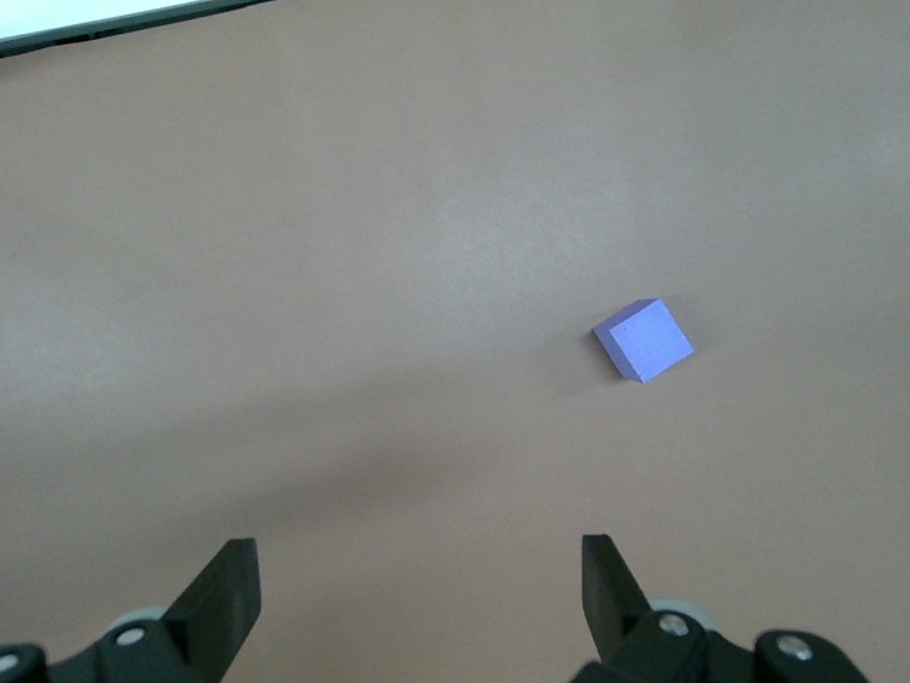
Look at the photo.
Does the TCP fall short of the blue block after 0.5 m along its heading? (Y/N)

N.

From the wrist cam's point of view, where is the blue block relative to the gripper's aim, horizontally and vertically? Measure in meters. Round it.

Right 0.19 m and up 0.02 m.

